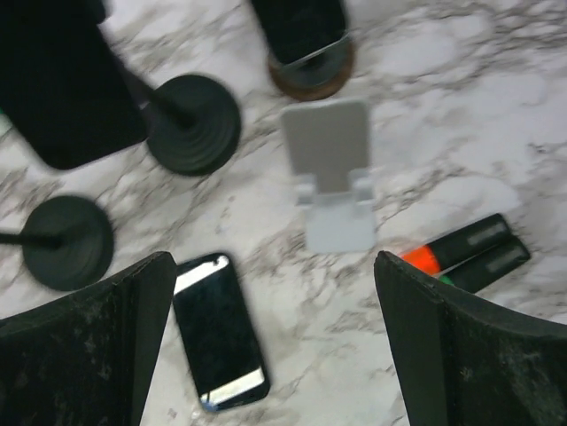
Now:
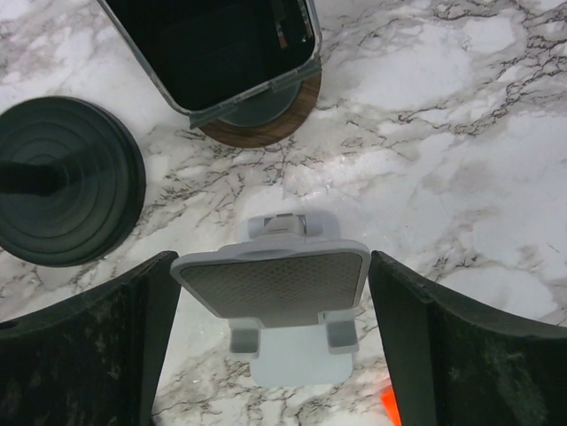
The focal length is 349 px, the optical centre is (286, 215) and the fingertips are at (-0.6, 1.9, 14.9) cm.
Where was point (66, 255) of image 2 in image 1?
[193, 167]
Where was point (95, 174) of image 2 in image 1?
[215, 116]
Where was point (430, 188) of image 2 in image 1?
[428, 124]
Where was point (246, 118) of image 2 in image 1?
[309, 81]
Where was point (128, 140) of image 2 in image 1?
[234, 100]
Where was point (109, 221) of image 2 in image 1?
[220, 146]
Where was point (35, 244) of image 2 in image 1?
[176, 160]
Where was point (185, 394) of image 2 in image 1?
[261, 262]
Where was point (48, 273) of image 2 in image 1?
[179, 182]
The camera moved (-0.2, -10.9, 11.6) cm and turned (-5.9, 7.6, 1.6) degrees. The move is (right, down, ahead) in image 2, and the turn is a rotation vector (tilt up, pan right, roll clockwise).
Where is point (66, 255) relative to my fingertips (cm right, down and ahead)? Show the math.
In image 1: (193, 167)
Lens distortion: small
Without the rotation = (193, 167) rotated by (5.9, -7.6, -1.6) degrees = (137, 130)
Disparity in y = 130 - 255 = -125 px
Pixels from centre = 130 - 215 = -85 px
Depth = (focal length * move down - pixels from centre * move ahead) / disparity = (349 * (-10.9) - (-85) * 11.6) / (-125) = (-3804.1 - (-986)) / (-125) = -2818.1 / (-125) = 22.5 cm
Right of the camera: about -14.4 cm
Down from the camera: about 2.6 cm
Offset = (right, down, depth) - fingertips = (-14.4, 2.6, 22.5) - (-0.6, 1.9, 14.9) = (-13.8, 0.7, 7.6) cm
Between the fingers? no
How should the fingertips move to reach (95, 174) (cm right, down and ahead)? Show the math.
In image 1: (215, 116)
Lens distortion: small
Without the rotation = (215, 116) rotated by (5.9, -7.6, -1.6) degrees = (158, 74)
Disparity in y = 74 - 174 = -100 px
Pixels from centre = 74 - 215 = -141 px
Depth = (focal length * move down - pixels from centre * move ahead) / disparity = (349 * (-10.9) - (-141) * 11.6) / (-100) = (-3804.1 - (-1635.6)) / (-100) = -2168.5 / (-100) = 21.7 cm
Right of the camera: about -12.1 cm
Down from the camera: about -2.6 cm
Offset = (right, down, depth) - fingertips = (-12.1, -2.6, 21.7) - (-0.6, 1.9, 14.9) = (-11.5, -4.5, 6.8) cm
Between the fingers? no
